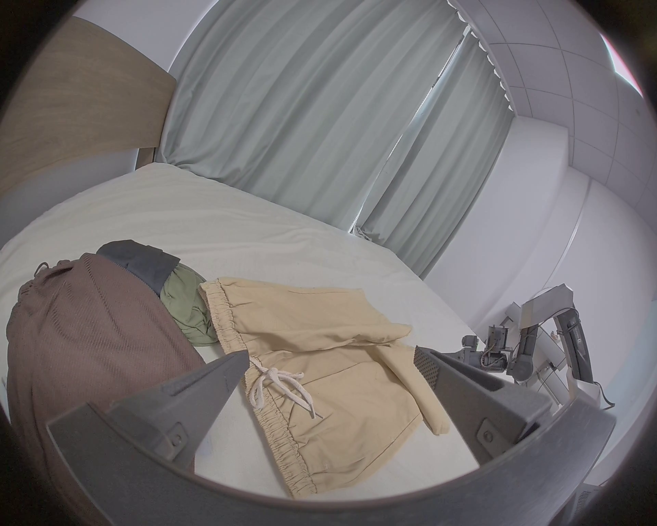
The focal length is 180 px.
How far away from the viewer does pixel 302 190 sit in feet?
3.745

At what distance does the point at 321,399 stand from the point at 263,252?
16.04 inches

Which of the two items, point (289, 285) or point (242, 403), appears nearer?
point (242, 403)

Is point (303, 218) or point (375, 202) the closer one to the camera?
point (303, 218)

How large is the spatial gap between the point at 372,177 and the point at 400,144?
0.343 m

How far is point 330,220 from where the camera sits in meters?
1.346

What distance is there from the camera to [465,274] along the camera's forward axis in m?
1.750

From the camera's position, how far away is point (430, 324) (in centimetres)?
66.3

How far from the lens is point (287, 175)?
1050 mm

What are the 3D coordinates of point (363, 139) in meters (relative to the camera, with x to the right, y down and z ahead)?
(0.237, -0.839, 1.044)

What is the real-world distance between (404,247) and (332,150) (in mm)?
1226

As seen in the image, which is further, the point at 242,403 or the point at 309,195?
the point at 309,195

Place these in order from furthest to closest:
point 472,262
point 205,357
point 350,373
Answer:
point 472,262
point 350,373
point 205,357

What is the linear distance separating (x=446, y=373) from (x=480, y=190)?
257.1 centimetres

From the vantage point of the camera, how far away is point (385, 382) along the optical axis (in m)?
0.310

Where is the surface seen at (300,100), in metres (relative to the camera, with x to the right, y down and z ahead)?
(-0.162, -0.964, 0.820)

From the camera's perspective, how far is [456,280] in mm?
1821

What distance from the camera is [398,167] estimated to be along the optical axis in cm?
122.9

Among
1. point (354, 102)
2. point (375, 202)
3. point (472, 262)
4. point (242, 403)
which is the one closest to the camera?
point (242, 403)

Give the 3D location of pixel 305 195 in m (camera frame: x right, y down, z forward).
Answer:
(-0.157, -0.461, 1.171)

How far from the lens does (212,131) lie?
72.9cm

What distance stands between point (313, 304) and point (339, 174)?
1.039 metres

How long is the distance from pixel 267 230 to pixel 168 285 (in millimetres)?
476
